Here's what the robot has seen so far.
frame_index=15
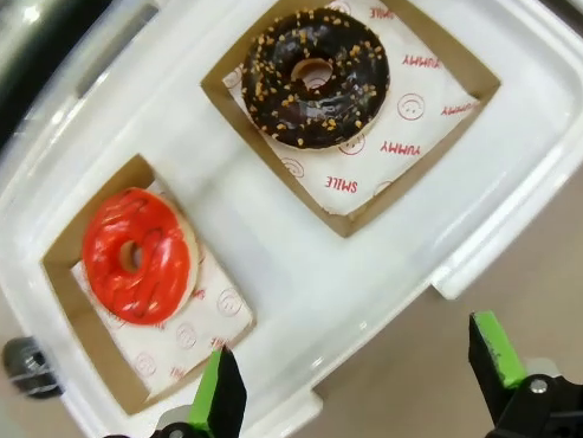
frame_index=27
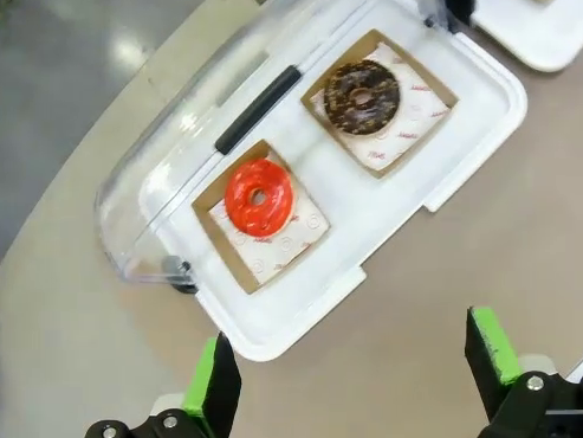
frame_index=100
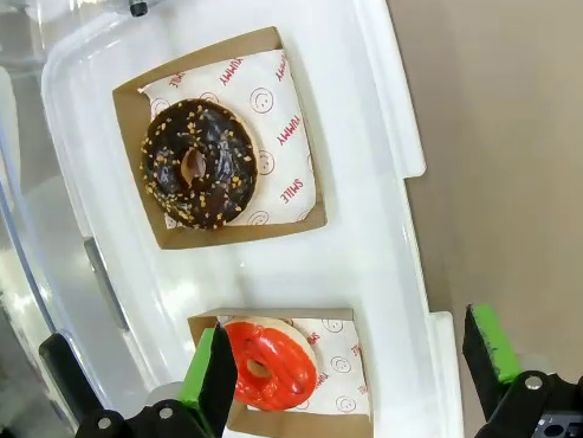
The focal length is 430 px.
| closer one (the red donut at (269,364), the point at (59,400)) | the point at (59,400) |
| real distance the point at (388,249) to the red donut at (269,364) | 12.9 cm |
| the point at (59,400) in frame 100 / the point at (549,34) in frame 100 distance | 33.5 cm |
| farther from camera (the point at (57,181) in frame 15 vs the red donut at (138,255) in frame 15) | the point at (57,181) in frame 15 |
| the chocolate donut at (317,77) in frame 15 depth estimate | 25.3 cm |
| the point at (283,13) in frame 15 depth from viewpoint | 25.7 cm |
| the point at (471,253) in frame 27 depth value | 45.0 cm |
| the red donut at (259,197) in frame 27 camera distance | 51.1 cm |
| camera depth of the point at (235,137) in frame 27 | 33.9 cm |
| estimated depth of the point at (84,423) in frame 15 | 29.4 cm |
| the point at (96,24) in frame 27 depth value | 196.0 cm |
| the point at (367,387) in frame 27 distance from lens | 47.5 cm |
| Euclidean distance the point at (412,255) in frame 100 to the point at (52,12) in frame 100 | 36.7 cm |
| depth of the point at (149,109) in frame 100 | 31.9 cm |
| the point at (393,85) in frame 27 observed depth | 46.3 cm |
